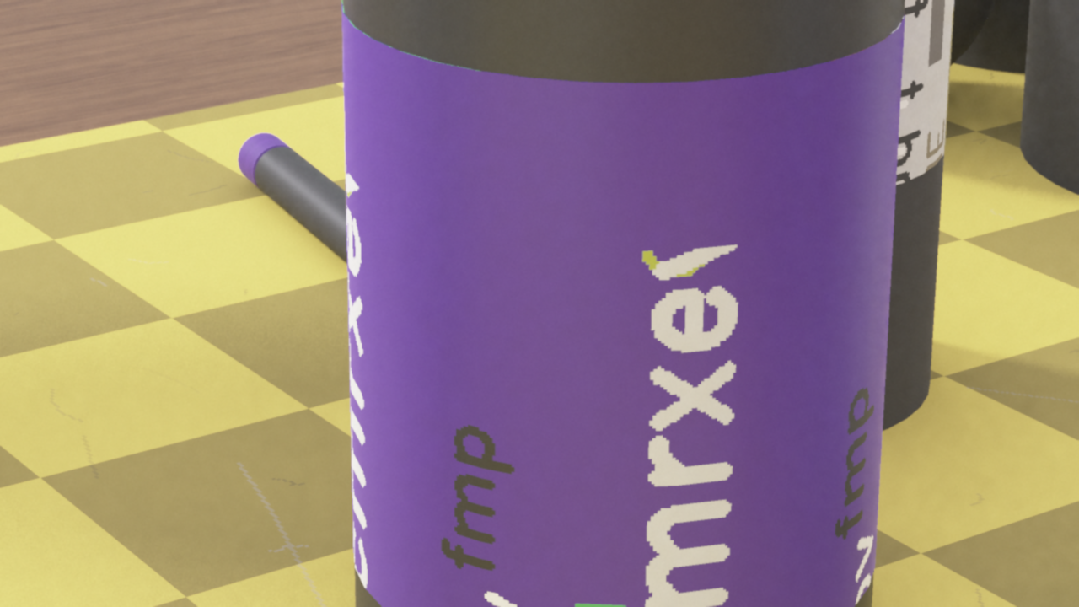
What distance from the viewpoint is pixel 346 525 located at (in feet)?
1.319

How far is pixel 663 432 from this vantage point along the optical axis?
0.320m

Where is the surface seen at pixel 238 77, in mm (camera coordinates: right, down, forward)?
(-313, -234, 2935)

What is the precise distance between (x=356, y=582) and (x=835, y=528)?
6.2cm

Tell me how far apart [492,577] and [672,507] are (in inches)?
0.93

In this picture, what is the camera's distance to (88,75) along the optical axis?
2.941 meters

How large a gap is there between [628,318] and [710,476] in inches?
0.88

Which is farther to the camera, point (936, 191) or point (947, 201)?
point (947, 201)

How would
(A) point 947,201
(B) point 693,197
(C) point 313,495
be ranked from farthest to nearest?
(A) point 947,201 → (C) point 313,495 → (B) point 693,197

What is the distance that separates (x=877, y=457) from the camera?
13.72 inches

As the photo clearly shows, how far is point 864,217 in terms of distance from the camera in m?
0.327

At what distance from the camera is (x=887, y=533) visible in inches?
15.77

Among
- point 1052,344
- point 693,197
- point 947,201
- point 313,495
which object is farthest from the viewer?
point 947,201

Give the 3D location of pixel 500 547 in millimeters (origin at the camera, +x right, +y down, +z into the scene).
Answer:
(-5, 28, 329)

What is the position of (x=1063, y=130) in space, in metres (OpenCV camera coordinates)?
(0.100, -0.033, 0.536)

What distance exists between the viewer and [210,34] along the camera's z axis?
3086 millimetres

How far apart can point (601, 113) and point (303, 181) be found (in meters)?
0.212

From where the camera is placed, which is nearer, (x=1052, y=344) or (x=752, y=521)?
(x=752, y=521)

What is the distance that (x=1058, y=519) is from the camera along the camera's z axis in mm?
405

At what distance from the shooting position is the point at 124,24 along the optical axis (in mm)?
3119

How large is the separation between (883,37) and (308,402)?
15.0cm
